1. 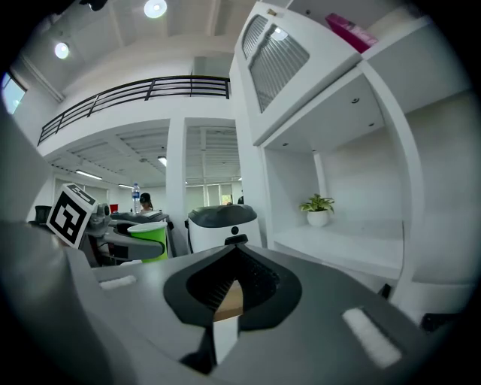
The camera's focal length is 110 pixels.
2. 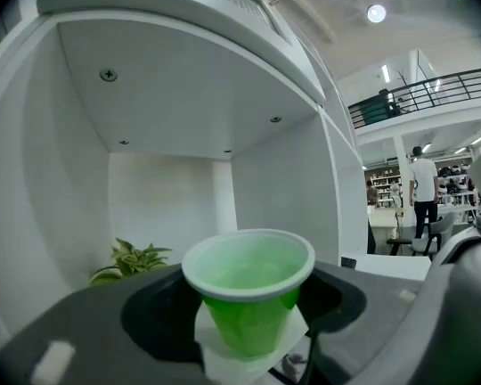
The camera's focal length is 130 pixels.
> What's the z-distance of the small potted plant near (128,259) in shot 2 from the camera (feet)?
0.4 ft
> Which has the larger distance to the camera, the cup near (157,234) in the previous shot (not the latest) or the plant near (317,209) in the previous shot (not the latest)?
the plant
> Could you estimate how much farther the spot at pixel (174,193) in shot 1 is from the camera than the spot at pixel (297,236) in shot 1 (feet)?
3.3 ft
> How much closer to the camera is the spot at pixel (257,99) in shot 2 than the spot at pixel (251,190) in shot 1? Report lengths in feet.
3.6 ft
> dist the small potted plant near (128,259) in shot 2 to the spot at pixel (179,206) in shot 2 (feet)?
0.7 ft
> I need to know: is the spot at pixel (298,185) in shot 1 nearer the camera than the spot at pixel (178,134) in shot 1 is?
yes
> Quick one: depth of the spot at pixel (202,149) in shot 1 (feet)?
8.5 ft
